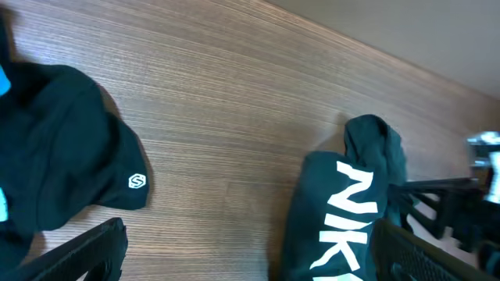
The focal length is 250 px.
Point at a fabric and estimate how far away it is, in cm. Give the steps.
Location: (339, 201)
Endpoints: (296, 188), (383, 214)
Size in pixels = √((383 - 296)² + (214 - 188)²) = 91 px
Physical size ≈ 13.3 cm
Distance from the camera = focal length · physical size / size in pixels = 250 · 13.3 / 91 = 36.5 cm
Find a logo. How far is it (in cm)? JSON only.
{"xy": [137, 179], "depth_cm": 28.6}
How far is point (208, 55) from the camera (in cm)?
35.3
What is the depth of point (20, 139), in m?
0.23
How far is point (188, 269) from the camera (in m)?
0.31
